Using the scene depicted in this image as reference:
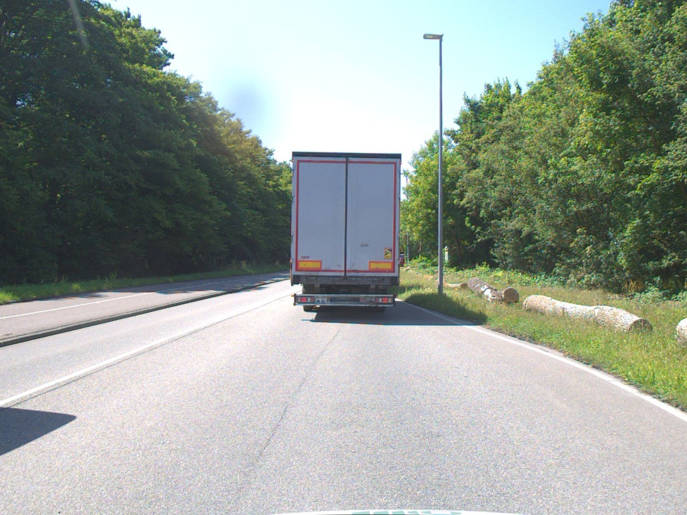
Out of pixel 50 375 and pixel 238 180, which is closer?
pixel 50 375

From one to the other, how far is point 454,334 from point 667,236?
1370cm

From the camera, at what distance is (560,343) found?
11276 mm

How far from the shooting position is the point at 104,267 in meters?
41.4

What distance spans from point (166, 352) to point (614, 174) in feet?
54.5

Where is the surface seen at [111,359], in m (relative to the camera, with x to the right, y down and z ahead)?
(-3.44, 1.44, 10.46)

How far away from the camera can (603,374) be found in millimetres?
8641

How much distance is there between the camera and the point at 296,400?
7427mm

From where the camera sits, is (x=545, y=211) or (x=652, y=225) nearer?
(x=652, y=225)

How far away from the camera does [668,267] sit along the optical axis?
26.7m

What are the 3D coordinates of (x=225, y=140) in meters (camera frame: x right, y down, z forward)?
(-11.08, -10.46, 65.71)

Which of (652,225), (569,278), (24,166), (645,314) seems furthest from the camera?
(24,166)

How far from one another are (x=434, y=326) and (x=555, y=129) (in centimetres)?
1451

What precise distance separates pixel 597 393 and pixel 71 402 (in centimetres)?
570

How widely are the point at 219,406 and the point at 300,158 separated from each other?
924 centimetres

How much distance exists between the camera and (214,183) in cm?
5423

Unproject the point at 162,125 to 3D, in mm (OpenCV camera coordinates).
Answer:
(-11267, -7842, 43705)

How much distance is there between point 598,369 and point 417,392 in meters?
2.91

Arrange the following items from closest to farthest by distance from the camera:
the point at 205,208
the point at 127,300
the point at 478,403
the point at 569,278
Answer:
the point at 478,403 → the point at 127,300 → the point at 569,278 → the point at 205,208

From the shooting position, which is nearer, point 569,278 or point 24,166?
point 569,278

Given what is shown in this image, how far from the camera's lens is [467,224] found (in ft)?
163

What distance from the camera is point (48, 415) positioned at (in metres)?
6.90

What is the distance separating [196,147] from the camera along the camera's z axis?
51145 mm
